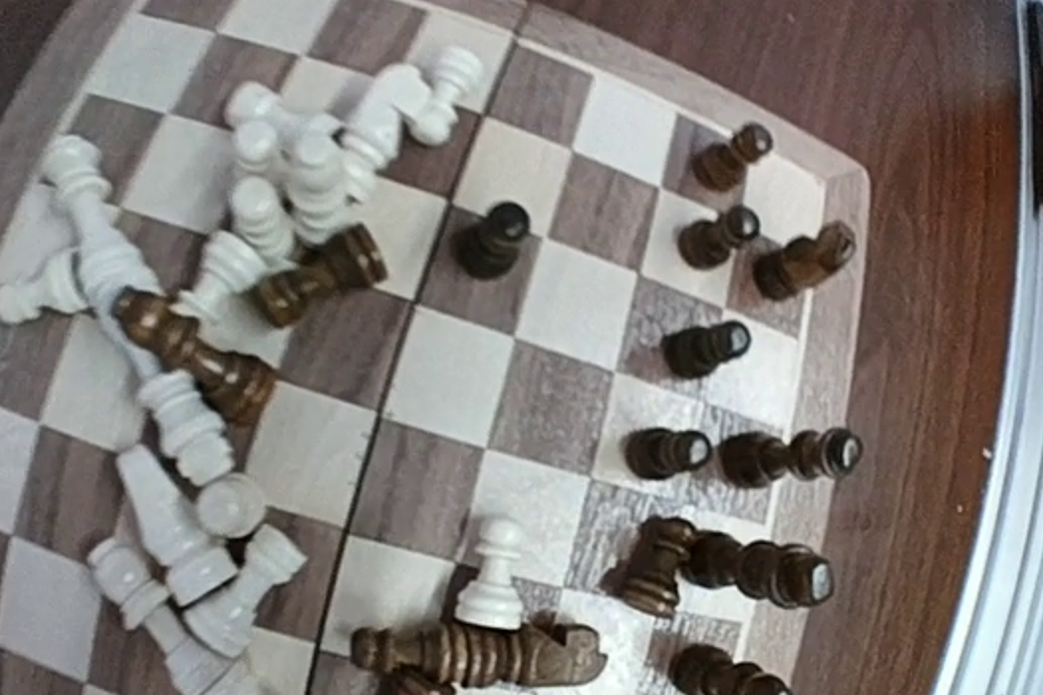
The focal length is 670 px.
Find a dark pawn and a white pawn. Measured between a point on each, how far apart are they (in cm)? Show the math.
Dark pawn: at (487, 249), depth ≈ 16.6 cm
White pawn: at (487, 602), depth ≈ 15.3 cm
Gap in the image plane ≈ 8.6 cm
Depth gap = 16.6 - 15.3 = 1.3 cm
Total distance = √(gap in the image plane² + depth gap²) = √(8.6² + 1.3²) = 8.7 cm
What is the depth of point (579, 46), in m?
0.198
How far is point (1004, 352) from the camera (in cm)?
28.6
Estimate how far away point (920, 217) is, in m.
0.276
